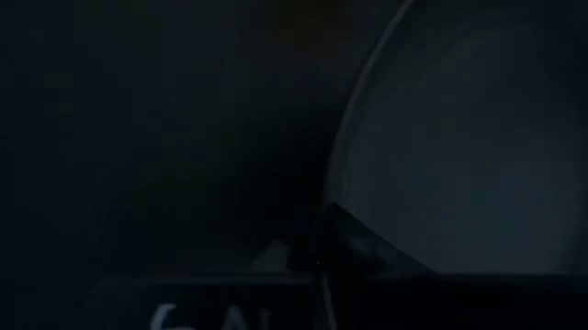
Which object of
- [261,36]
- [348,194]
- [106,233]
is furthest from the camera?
[261,36]

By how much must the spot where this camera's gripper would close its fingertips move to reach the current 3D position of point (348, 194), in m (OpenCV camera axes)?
(0.012, -0.008, 0.019)

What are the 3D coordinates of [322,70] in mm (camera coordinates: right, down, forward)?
(20, -73, 220)

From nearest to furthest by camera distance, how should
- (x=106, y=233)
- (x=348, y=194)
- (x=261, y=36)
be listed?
1. (x=348, y=194)
2. (x=106, y=233)
3. (x=261, y=36)

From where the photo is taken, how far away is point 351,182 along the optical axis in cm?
12.8

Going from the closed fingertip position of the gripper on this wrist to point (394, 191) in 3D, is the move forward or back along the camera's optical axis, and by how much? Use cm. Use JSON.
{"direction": "forward", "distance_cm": 2.5}

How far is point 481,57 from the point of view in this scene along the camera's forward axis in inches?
5.40

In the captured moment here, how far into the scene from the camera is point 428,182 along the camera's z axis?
5.45 inches

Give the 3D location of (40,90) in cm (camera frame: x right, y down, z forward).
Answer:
(-13.6, -4.1, 15.6)

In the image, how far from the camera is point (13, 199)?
147 millimetres

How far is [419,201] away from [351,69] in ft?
0.43

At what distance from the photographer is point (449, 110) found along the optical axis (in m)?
0.14

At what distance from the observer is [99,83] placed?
167 mm

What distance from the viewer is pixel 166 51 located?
183 millimetres

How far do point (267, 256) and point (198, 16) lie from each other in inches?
7.15

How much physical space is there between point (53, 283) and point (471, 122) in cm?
22.1

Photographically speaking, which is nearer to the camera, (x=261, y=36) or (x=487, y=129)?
(x=487, y=129)

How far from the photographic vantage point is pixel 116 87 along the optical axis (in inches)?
6.70

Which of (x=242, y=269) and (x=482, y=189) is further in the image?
(x=242, y=269)

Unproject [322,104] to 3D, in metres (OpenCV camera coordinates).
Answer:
(0.019, -0.047, 0.217)

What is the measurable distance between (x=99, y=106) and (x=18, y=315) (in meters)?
0.11

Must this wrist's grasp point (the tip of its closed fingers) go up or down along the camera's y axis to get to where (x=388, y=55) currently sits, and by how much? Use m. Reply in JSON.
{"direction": "up", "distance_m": 0.067}

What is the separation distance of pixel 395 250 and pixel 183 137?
149 millimetres

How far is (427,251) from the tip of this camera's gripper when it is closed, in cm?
6.6

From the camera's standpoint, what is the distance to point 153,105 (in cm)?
17.7

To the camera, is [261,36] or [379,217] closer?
[379,217]

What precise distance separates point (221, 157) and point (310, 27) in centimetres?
11.7
